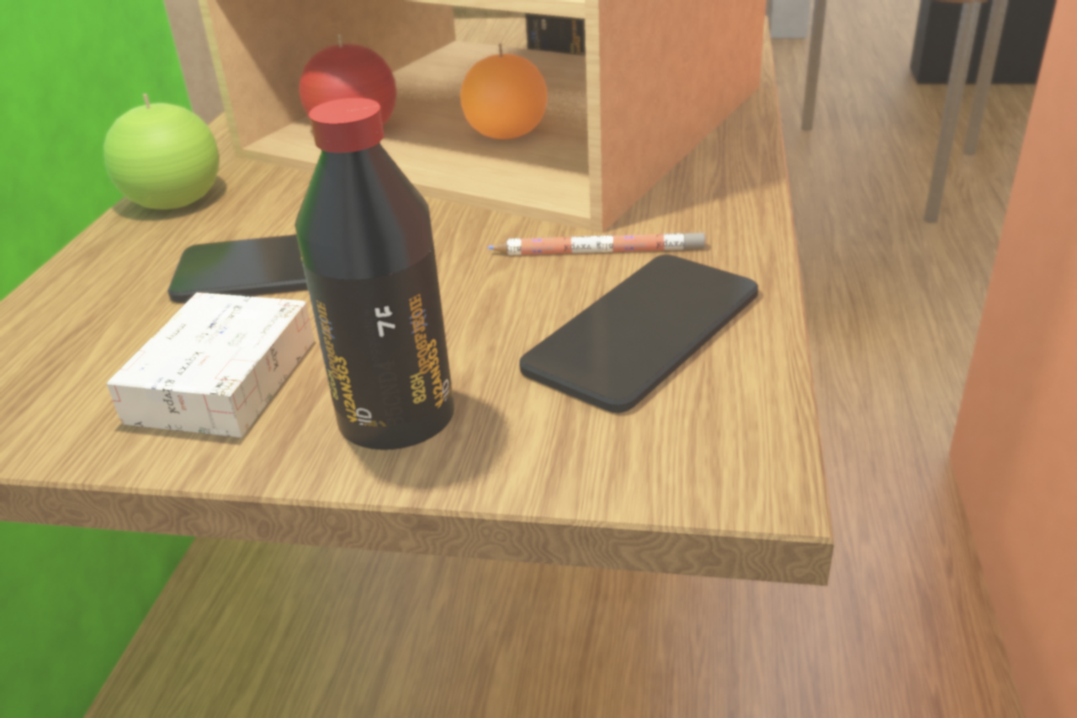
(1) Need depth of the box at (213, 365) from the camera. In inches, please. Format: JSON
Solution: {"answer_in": 19.8}
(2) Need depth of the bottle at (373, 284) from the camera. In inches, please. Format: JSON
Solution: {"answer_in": 16.9}
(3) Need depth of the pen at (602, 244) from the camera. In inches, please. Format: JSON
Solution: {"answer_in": 25.0}
